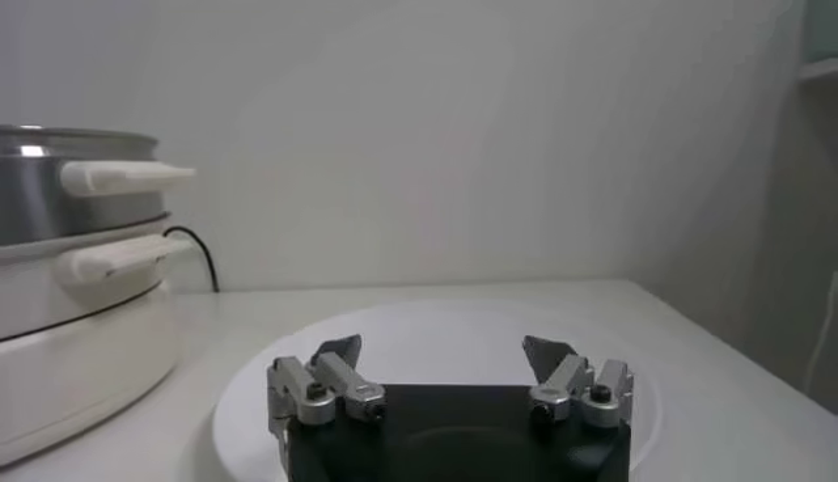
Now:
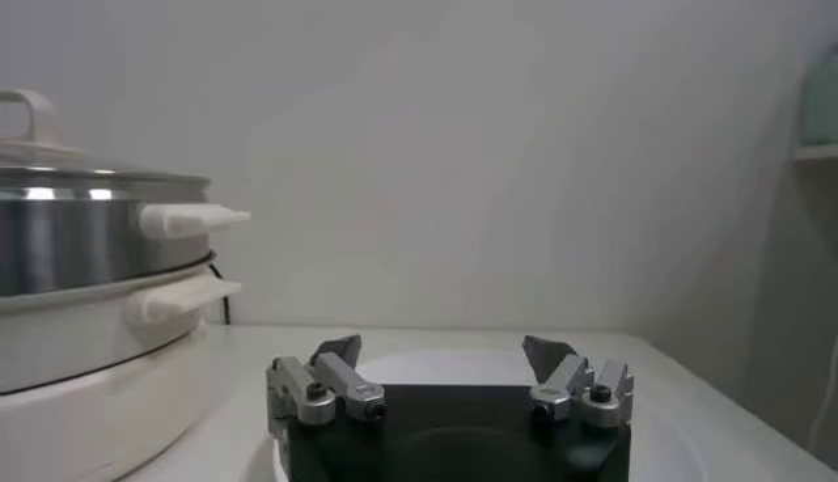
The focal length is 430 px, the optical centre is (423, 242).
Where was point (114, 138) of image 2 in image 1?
[85, 110]
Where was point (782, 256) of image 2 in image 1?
[784, 189]
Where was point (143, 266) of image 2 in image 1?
[73, 225]
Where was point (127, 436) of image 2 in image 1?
[77, 394]
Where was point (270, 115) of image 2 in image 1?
[236, 76]
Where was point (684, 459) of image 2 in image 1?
[642, 396]
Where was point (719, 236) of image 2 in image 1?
[715, 172]
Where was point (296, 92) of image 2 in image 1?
[260, 48]
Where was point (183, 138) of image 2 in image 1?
[153, 105]
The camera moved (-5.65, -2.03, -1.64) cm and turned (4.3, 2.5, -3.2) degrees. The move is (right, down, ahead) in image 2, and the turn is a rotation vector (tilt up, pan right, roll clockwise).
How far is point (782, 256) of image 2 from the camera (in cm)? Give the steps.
Match in image 1: (784, 189)
Lens distortion: small
With the camera's turn undone = (784, 189) rotated by (-4.3, -2.5, 3.2) degrees = (753, 242)
Parallax in x = 753 - 782 = -29 px
Pixels from centre = 753 - 423 = 330 px
Depth = (focal length · move right - pixels from centre · move ahead) / parallax = (430 · (-5.65) - 330 · (-1.64)) / (-29) = (-2429.5 - (-541.2)) / (-29) = -1888.3 / (-29) = 65.1 cm
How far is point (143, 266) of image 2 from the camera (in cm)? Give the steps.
Match in image 1: (73, 225)
Lens distortion: small
With the camera's turn undone = (73, 225) rotated by (-4.3, -2.5, 3.2) degrees = (42, 236)
Parallax in x = 42 - 143 = -101 px
Pixels from centre = 42 - 423 = -381 px
Depth = (focal length · move right - pixels from centre · move ahead) / parallax = (430 · (-5.65) - (-381) · (-1.64)) / (-101) = (-2429.5 - 624.84) / (-101) = -3054.34 / (-101) = 30.2 cm
